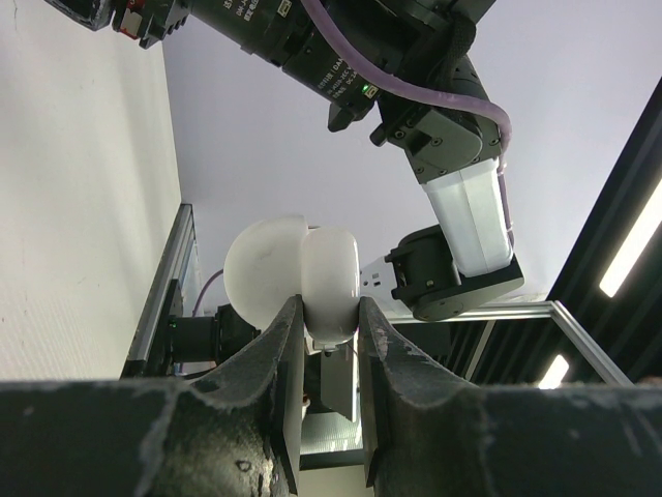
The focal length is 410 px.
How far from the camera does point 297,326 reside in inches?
4.25

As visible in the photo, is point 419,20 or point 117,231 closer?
point 419,20

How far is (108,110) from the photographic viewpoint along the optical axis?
36.3 centimetres

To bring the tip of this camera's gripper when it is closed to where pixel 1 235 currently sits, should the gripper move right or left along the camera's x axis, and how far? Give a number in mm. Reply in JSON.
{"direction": "left", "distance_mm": 177}

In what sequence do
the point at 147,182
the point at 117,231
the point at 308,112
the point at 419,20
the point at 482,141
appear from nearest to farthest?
the point at 419,20 < the point at 482,141 < the point at 117,231 < the point at 147,182 < the point at 308,112

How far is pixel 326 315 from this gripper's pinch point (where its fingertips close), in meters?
0.014

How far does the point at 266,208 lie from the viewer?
813mm

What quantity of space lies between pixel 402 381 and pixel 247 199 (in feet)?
2.476

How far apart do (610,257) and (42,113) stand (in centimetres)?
253.8

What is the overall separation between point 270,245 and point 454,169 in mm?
149

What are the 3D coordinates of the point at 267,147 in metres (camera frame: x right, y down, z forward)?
(-0.128, -0.183, 0.740)

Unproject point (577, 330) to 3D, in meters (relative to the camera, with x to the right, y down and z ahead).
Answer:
(0.634, 0.219, 1.056)

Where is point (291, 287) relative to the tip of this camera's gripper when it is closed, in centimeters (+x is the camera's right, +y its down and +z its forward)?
(-1.6, -0.4, 0.8)

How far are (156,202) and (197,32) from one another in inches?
11.17

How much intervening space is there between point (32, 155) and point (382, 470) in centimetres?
27.7

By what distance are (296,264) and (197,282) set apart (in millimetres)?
719

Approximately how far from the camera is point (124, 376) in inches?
15.95

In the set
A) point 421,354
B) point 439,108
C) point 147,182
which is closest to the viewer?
point 421,354

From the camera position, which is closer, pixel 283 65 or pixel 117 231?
pixel 283 65

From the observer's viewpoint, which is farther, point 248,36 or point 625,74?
point 625,74

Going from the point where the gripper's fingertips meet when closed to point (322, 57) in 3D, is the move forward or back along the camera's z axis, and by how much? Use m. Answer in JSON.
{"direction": "forward", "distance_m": 0.050}

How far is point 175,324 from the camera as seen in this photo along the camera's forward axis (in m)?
0.535

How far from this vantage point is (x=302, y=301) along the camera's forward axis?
133mm

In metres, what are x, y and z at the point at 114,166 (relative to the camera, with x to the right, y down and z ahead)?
(-0.212, -0.077, 0.380)

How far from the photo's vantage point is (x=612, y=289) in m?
2.041

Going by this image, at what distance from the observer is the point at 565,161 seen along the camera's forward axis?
33.84 inches

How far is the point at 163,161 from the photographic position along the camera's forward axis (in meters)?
0.578
